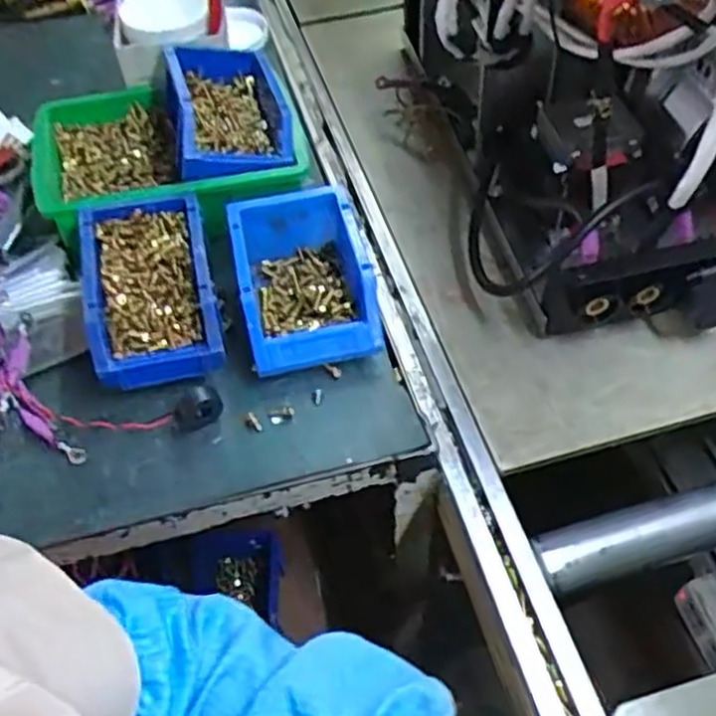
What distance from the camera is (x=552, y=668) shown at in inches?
19.93

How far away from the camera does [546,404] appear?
24.61 inches

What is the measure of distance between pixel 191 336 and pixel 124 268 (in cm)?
8.9

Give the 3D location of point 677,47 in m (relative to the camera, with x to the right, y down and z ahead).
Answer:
(0.243, -0.237, 0.568)

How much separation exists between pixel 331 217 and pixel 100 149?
261mm

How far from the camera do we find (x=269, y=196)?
66.2 cm

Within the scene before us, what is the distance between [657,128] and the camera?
0.660 metres

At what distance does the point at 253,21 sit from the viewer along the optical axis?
3.136 feet

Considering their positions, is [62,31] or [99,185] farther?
[62,31]

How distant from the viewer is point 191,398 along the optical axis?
0.589 m

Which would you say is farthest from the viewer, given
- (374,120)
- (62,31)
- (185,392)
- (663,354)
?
(62,31)

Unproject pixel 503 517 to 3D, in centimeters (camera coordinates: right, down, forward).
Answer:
(11.2, 12.3, 57.3)

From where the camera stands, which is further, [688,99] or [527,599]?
[688,99]

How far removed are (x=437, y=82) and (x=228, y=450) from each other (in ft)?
1.708

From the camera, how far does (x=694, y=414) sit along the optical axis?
0.621 meters

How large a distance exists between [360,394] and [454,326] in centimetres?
12.4

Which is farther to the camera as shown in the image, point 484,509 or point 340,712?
point 484,509

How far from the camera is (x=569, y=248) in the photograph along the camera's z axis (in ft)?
1.939

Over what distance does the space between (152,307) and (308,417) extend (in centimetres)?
15.7

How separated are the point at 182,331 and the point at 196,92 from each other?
0.289m

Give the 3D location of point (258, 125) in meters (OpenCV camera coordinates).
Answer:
(-0.099, -0.229, 0.735)

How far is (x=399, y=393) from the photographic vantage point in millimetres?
626

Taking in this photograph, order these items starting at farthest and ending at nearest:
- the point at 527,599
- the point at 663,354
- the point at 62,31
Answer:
the point at 62,31 → the point at 663,354 → the point at 527,599
